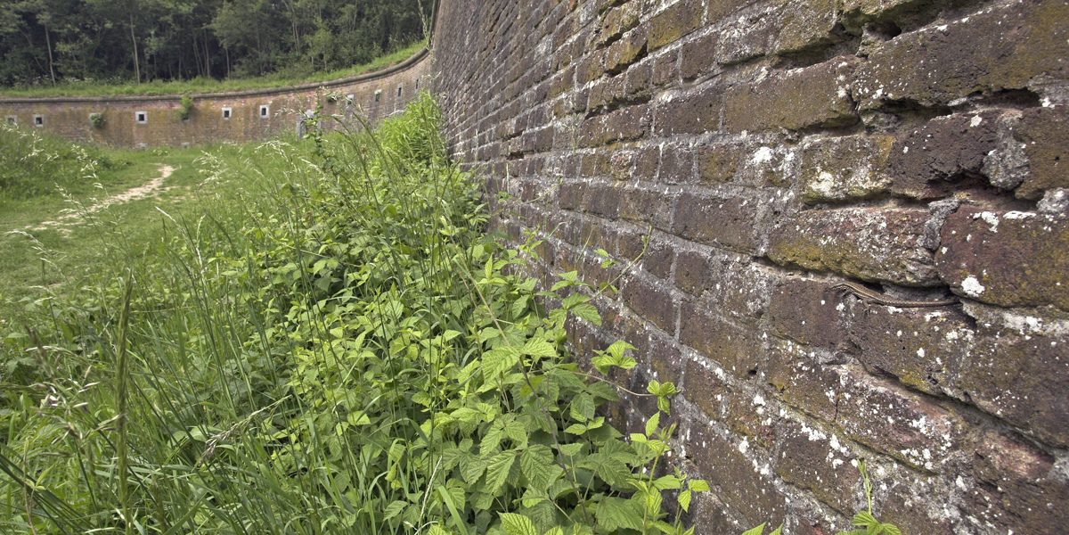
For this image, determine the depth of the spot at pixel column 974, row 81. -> 19.1 inches
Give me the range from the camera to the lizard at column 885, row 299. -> 21.4 inches
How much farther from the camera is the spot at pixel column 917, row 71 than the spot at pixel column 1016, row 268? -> 3.0 inches
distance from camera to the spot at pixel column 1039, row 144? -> 17.5 inches
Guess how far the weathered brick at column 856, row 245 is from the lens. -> 22.4 inches
